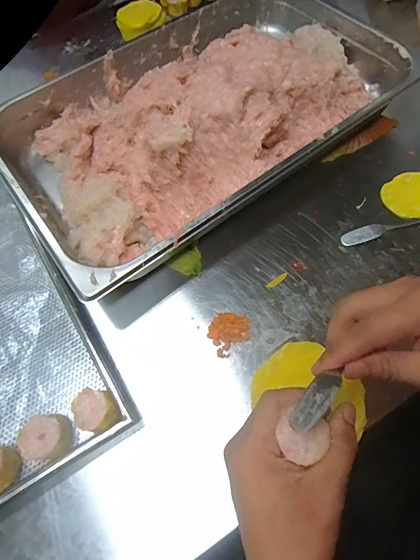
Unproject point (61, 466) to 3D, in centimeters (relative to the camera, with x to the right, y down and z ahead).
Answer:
(-13.3, 16.6, 32.3)

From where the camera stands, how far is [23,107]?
46.8 centimetres

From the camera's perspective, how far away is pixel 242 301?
401 mm

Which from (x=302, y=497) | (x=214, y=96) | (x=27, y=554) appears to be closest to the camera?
(x=302, y=497)

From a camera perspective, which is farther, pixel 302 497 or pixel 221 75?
pixel 221 75

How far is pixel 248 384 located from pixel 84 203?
0.906 ft

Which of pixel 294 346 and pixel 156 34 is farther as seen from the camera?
pixel 156 34

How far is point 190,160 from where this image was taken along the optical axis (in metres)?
0.41

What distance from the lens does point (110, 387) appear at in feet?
1.15

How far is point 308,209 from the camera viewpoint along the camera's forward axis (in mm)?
452

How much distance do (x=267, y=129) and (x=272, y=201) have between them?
0.10 meters

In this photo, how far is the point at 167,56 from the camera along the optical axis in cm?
53.8

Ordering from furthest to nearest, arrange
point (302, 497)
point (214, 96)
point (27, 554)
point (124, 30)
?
1. point (124, 30)
2. point (214, 96)
3. point (27, 554)
4. point (302, 497)

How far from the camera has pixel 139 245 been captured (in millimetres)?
416

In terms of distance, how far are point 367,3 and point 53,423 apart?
85.3cm

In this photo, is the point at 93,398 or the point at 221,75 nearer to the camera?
the point at 93,398

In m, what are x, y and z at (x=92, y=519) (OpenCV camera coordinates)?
(-0.106, 0.215, 0.327)

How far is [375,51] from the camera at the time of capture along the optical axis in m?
0.49

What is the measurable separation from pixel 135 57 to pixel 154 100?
0.15 meters

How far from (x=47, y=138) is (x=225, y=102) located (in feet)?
0.85

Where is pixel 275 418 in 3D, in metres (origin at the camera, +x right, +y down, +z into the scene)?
(0.045, 0.095, 0.250)

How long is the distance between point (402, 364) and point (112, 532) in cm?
28.3

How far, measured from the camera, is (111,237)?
39.4 cm
